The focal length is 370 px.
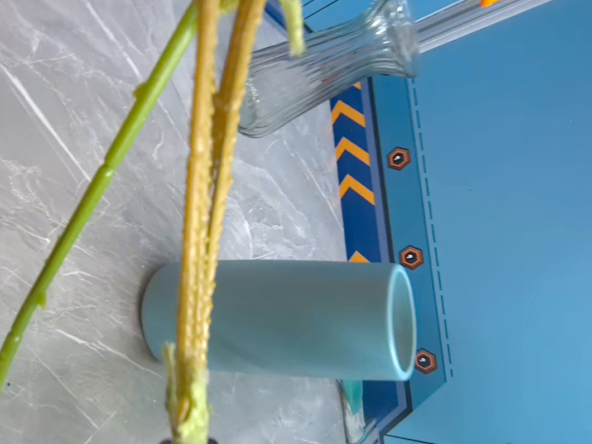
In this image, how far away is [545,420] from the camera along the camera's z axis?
76.9cm

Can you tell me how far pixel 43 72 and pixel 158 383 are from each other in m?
0.283

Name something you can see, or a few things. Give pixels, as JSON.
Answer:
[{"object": "smooth green stem", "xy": [72, 231]}]

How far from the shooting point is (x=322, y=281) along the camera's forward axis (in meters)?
0.271

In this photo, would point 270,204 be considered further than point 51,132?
Yes

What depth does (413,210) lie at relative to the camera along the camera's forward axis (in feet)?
2.885

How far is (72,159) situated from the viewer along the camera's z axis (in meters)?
0.286

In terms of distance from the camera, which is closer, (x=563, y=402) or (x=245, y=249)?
(x=245, y=249)

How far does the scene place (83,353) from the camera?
0.882 ft

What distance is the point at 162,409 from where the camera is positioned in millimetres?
337

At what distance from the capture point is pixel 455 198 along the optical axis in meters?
0.851

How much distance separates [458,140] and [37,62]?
77.3 cm

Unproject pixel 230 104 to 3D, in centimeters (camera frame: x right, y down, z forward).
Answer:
(-1.3, -2.0, 7.0)

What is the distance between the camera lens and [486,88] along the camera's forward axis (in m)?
0.843

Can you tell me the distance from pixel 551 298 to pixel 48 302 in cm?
80.5

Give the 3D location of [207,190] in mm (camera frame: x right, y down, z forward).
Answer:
(-16, -5, 67)

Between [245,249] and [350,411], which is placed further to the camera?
[350,411]

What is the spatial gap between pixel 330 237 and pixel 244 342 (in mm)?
522
